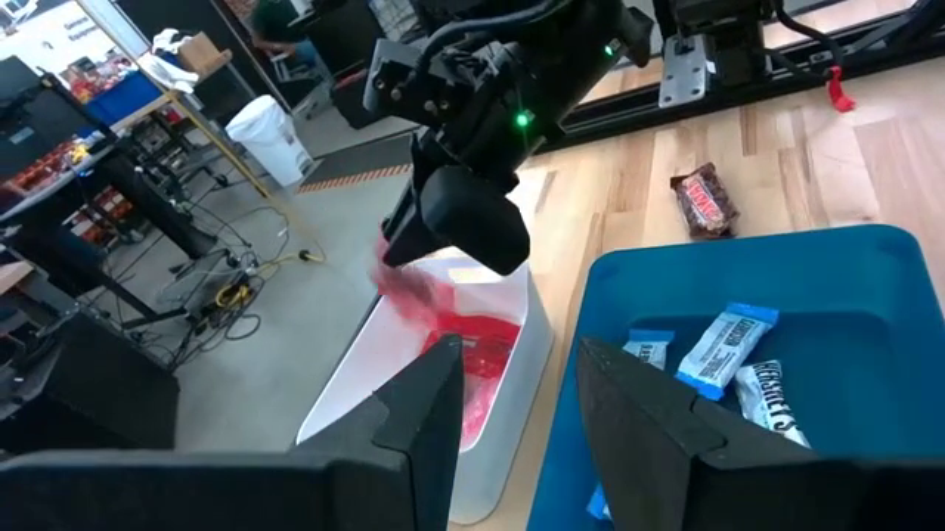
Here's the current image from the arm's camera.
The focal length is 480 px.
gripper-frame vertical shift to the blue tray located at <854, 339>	0.09m down
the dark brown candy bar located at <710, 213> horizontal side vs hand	Right
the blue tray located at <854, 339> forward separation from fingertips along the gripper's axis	0.17m
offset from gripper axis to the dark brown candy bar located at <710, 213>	0.19m right, 0.04m down
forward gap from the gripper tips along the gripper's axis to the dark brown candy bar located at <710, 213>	0.30m
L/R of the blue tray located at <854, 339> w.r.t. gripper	Right
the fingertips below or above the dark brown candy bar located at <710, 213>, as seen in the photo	Below
